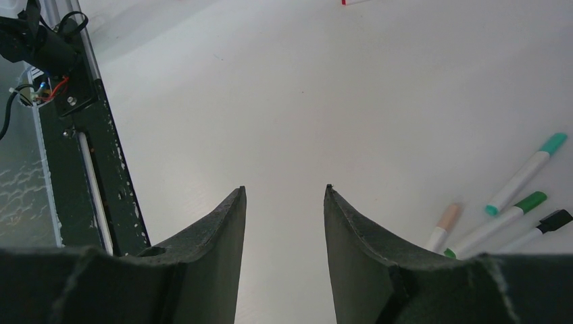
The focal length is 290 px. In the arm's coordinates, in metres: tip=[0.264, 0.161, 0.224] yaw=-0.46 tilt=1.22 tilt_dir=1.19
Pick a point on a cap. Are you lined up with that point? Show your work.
Cap: at (559, 217)
Going straight down, the gripper lands at: (320, 231)
Gap right in the picture ~ 0.247 m
Gap up in the picture ~ 0.008 m
Picture right, in the arm's axes = (cos(yaw), sin(yaw)) = (cos(-0.46), sin(-0.46)) = (0.896, -0.444)
Picture up, in the arm's axes = (-sin(yaw), cos(yaw)) = (0.444, 0.896)
Move = gap right * picture right + gap up * picture up = 0.247 * (0.896, -0.444) + 0.008 * (0.444, 0.896) = (0.225, -0.103) m
Target = tip + move = (0.264, 0.161) + (0.225, -0.103) = (0.489, 0.058) m
Distance to move = sqrt(0.225**2 + (-0.103)**2) = 0.247 m
Lined up (within 0.02 m)? 0.247 >= 0.02, so no
